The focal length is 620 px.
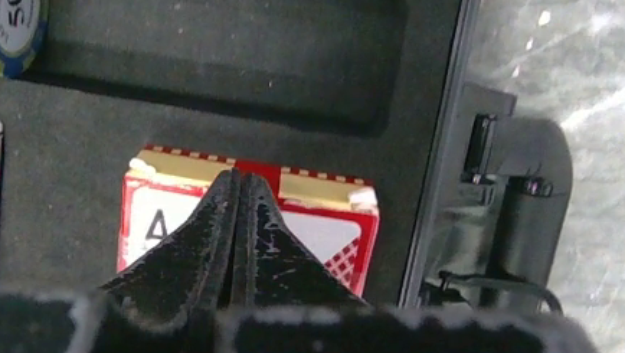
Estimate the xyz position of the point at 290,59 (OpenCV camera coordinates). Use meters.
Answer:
(-0.007, -0.036, 0.189)

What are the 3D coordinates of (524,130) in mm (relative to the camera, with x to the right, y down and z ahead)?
(65, -15, 195)

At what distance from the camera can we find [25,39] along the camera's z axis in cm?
17.2

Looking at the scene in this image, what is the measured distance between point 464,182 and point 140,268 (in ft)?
0.386

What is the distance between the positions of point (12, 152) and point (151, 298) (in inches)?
4.71

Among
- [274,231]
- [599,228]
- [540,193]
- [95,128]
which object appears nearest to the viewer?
[274,231]

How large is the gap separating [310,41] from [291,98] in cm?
1.9

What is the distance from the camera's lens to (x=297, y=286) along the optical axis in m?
0.082

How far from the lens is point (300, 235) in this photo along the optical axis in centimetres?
16.4

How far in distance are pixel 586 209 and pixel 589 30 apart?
0.065 metres

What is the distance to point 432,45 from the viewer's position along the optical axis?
167mm

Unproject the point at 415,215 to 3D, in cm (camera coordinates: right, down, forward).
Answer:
(2.9, 1.1, 18.0)

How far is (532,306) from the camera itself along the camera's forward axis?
8.81 inches

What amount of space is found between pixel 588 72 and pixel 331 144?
10.8 centimetres

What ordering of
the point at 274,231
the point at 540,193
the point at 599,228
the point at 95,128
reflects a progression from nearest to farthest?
the point at 274,231 < the point at 95,128 < the point at 540,193 < the point at 599,228

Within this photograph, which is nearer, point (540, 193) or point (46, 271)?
point (46, 271)

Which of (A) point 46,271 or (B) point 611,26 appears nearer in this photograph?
(A) point 46,271

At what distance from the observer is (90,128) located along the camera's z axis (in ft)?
0.562

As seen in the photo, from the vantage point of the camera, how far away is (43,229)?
179 mm

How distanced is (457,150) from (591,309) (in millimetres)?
111

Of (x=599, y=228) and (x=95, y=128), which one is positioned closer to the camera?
(x=95, y=128)

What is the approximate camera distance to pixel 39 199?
17.7 centimetres

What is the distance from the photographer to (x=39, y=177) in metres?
0.175
